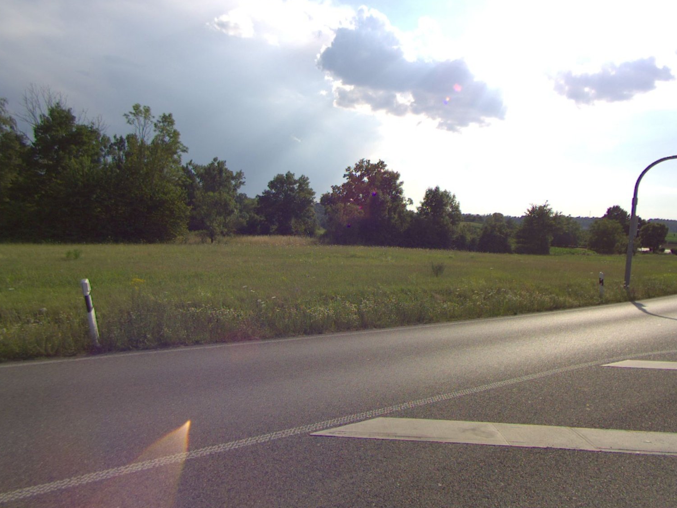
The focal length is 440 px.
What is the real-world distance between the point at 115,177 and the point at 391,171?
131ft

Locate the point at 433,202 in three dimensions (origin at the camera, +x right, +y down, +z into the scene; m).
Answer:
(14.41, -7.50, 68.07)

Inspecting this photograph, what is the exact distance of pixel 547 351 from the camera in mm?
7198

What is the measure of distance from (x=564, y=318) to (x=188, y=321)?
881 cm

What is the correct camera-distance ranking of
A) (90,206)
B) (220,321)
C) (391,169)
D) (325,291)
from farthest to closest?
(391,169) → (90,206) → (325,291) → (220,321)

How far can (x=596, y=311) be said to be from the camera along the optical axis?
1256 cm

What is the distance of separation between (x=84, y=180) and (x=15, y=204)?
5.76 m

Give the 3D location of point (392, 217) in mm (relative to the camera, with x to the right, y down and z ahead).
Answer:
(7698, -4911, 63282)

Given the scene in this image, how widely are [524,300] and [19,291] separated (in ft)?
42.8

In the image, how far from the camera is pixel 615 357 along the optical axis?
6847 millimetres

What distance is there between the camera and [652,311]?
12798 mm

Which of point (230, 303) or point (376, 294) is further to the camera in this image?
point (376, 294)

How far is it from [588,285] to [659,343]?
11661 mm

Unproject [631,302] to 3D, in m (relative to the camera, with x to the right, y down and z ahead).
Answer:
(9.77, 1.55, 15.19)

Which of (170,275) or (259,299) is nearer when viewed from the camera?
(259,299)

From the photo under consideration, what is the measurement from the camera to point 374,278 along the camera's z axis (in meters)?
13.9

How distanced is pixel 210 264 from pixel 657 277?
2122 centimetres

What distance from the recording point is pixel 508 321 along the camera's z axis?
1037 cm

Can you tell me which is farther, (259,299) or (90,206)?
(90,206)

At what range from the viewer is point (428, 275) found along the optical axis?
14947 mm

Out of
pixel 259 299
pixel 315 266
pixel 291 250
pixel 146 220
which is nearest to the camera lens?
pixel 259 299

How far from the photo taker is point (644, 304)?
570 inches

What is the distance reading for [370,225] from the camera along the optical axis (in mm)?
61647
